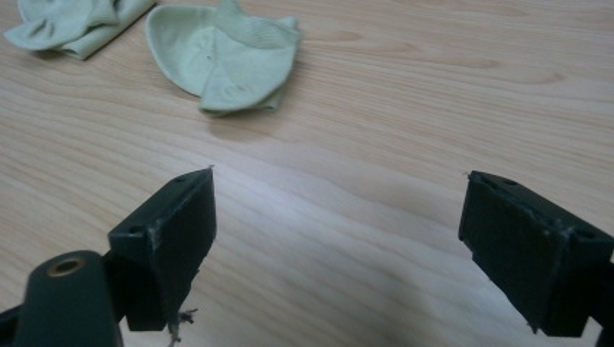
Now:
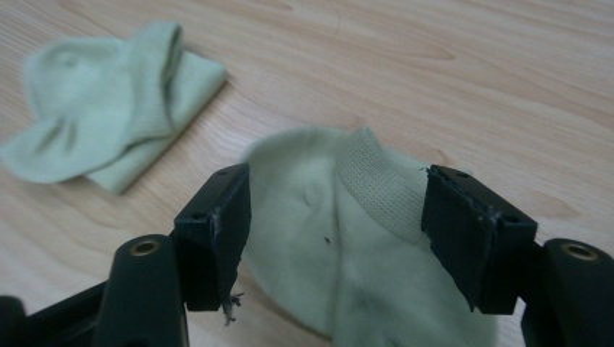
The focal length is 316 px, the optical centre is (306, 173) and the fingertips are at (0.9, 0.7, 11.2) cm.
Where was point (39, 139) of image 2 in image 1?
[31, 30]
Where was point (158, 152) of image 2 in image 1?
[110, 36]
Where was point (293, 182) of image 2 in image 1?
[193, 38]
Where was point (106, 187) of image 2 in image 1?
[75, 51]
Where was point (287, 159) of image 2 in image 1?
[188, 26]
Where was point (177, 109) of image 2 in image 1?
[121, 11]
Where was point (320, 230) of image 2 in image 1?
[205, 55]
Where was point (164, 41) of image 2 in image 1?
out of view
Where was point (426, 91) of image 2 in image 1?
out of view
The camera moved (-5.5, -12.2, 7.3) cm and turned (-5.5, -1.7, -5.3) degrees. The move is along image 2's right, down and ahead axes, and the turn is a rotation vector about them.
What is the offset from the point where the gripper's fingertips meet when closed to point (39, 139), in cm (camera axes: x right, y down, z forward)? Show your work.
Match in image 1: (31, 30)
Lens distortion: small
Corrected for the turn = (31, 30) rotated by (5.5, 1.7, 5.3) degrees = (49, -30)
Disparity in y = -30 - 139 = -169 px
Pixels from centre = -30 - 173 = -203 px
Depth = (focal length · move down - pixels from centre · move ahead) / disparity = (316 · (-12.2) - (-203) · 7.3) / (-169) = (-3855.2 - (-1481.9)) / (-169) = -2373.3 / (-169) = 14.0 cm
Right of the camera = (x - centre x) · depth / focal length = (39 - 306) · 14.0 / 316 = -11.8 cm
Down from the camera = (y - centre y) · depth / focal length = (139 - 173) · 14.0 / 316 = -1.5 cm
From the fingertips = (right, down, depth) - fingertips = (-11.8, -1.5, 14.0) - (0.9, 0.7, 11.2) = (-12.7, -2.2, 2.8) cm
Between the fingers? no
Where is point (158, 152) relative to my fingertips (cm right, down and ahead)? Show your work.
Match in image 1: (110, 36)
Lens distortion: small
Corrected for the turn = (110, 36) rotated by (5.5, 1.7, 5.3) degrees = (129, -17)
Disparity in y = -17 - 152 = -169 px
Pixels from centre = -17 - 173 = -190 px
Depth = (focal length · move down - pixels from centre · move ahead) / disparity = (316 · (-12.2) - (-190) · 7.3) / (-169) = (-3855.2 - (-1387)) / (-169) = -2468.2 / (-169) = 14.6 cm
Right of the camera = (x - centre x) · depth / focal length = (158 - 306) · 14.6 / 316 = -6.8 cm
Down from the camera = (y - centre y) · depth / focal length = (152 - 173) · 14.6 / 316 = -1.0 cm
From the fingertips = (right, down, depth) - fingertips = (-6.8, -1.0, 14.6) - (0.9, 0.7, 11.2) = (-7.7, -1.7, 3.4) cm
Between the fingers? no
